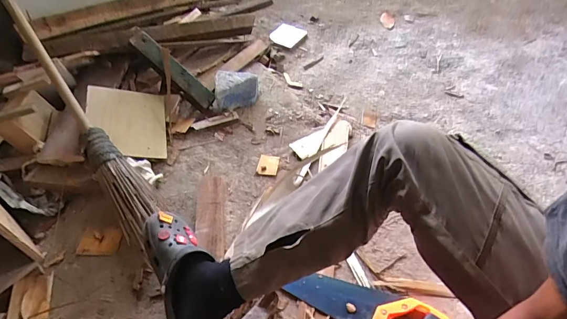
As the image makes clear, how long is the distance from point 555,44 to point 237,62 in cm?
124.1

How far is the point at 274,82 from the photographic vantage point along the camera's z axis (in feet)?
3.97

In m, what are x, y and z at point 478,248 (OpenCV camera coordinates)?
(0.244, 0.112, 0.452)

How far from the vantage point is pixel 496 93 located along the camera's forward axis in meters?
1.24

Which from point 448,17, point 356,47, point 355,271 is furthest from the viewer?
point 448,17

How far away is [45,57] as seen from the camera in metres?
0.90

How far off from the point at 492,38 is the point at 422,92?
1.636 feet

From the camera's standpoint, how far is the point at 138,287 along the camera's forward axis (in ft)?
2.46

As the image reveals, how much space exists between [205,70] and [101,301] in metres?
0.76

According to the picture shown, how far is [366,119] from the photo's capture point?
1.14m

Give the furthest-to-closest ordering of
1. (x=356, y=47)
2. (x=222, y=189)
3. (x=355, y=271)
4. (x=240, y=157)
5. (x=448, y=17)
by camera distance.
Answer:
(x=448, y=17), (x=356, y=47), (x=240, y=157), (x=222, y=189), (x=355, y=271)

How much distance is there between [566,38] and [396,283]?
136.5cm

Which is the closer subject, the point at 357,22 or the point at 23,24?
the point at 23,24

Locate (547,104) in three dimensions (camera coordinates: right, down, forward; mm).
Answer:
(869, -182, 1186)

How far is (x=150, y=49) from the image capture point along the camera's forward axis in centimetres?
105.1

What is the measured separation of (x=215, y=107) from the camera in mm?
1092

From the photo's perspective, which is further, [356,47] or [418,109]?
[356,47]

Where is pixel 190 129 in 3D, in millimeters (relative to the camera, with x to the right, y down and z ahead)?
(-269, -86, 1049)

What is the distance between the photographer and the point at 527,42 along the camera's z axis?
1449 millimetres

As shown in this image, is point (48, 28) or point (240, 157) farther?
point (48, 28)

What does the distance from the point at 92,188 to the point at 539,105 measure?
1.37 metres

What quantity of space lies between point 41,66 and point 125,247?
1.681 feet
